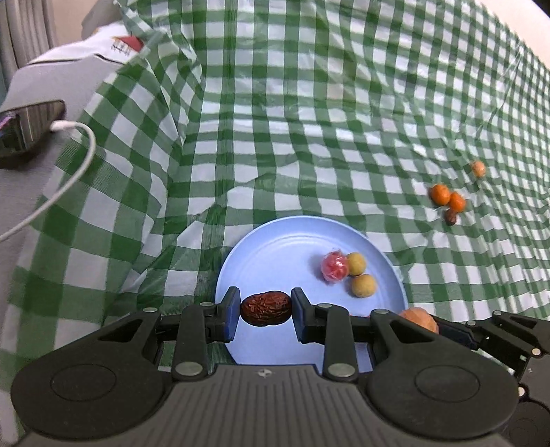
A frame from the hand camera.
<question>I need to know which is nearer the camera, the surface at (414, 171) or the surface at (145, 184). Tell me briefly.</question>
<answer>Going with the surface at (145, 184).</answer>
<question>From the camera, how far is the surface at (346, 284)? Roughly is fine. Tell me briefly.</question>
<answer>About 27 centimetres from the camera.</answer>
<question>The surface at (358, 334) — depth? Roughly is fine. Tell me briefly.</question>
<answer>Close to 9 centimetres.</answer>
<question>Give the depth of the surface at (415, 125) relative to the camera. Roughly is fine. Tell me briefly.</question>
<answer>Its depth is about 49 centimetres.</answer>
<question>From where this photo was taken, how far away is the surface at (186, 248)? Roughly is fine. Tell me briefly.</question>
<answer>Somewhere near 27 centimetres.</answer>
